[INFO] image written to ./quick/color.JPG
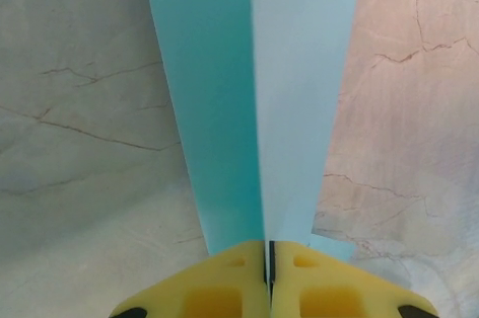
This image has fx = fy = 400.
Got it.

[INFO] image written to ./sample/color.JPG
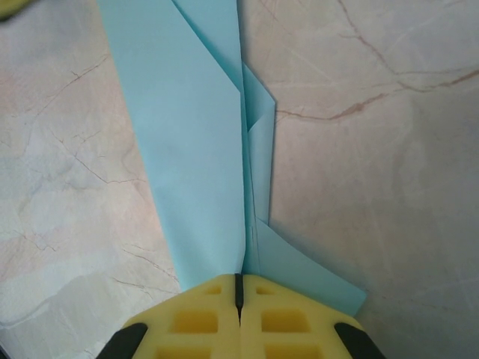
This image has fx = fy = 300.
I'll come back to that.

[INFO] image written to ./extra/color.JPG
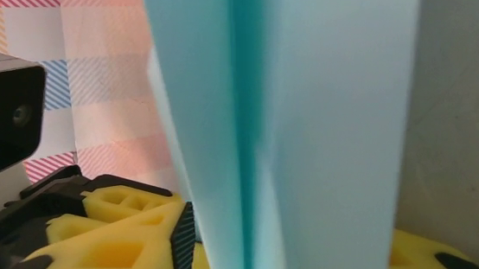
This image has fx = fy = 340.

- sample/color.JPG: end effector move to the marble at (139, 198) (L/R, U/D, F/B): Left 4cm, up 1cm, forward 4cm
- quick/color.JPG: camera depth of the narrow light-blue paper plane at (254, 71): 11cm
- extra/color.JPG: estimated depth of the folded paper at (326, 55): 7cm
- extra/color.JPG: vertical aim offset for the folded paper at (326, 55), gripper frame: Up 5cm
